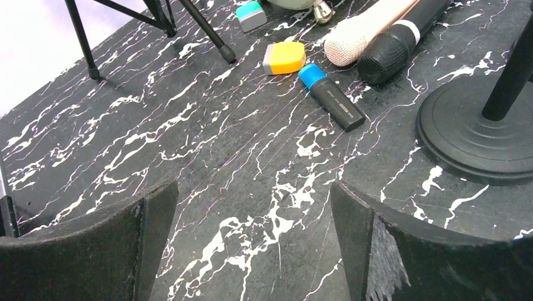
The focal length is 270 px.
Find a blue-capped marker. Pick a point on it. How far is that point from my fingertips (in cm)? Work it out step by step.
Where the fingertips would meet: pixel (252, 185), depth ≈ 14.9 cm
Blue-capped marker: pixel (345, 113), depth ≈ 28.7 cm
Forward = object depth - fingertip depth = 28.7 - 14.9 = 13.8 cm
Right of the fingertips ≈ 9.0 cm
Down from the fingertips ≈ -6.0 cm
Total distance = √(forward² + right² + down²) = √(13.8² + 9.0² + (-6.0)²) = 17.5 cm
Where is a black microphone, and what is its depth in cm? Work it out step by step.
Position in the image: (385, 56)
Opposite edges: (392, 24), (414, 46)
Size in the image = √((414 - 392)² + (46 - 24)²) = 31 px
Physical size ≈ 3.4 cm
Distance from the camera = focal length × physical size / size in the image = 270 × 3.4 / 31 = 29.6 cm
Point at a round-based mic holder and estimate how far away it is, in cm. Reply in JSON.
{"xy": [474, 130], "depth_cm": 22.9}
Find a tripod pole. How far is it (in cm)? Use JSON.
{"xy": [516, 72], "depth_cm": 18.7}
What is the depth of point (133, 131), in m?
0.397
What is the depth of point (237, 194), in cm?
28.7
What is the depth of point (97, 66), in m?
0.548
